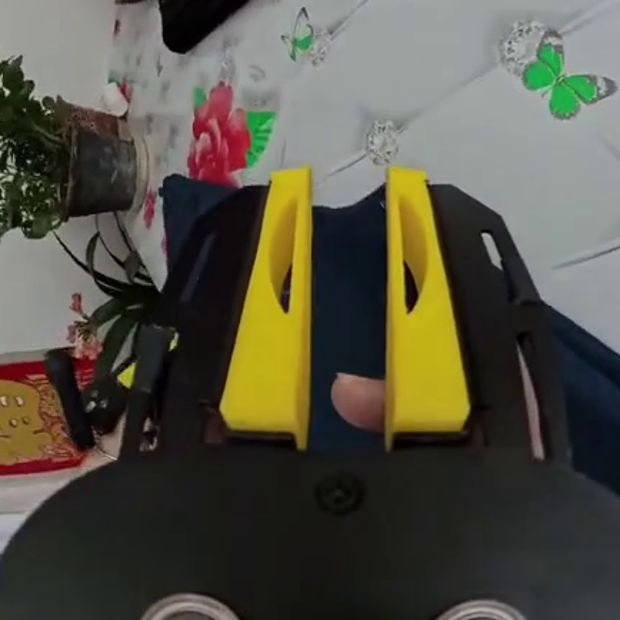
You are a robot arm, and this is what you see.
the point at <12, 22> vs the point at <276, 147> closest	point at <276, 147>
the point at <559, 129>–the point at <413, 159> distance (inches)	5
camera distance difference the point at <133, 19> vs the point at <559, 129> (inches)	30
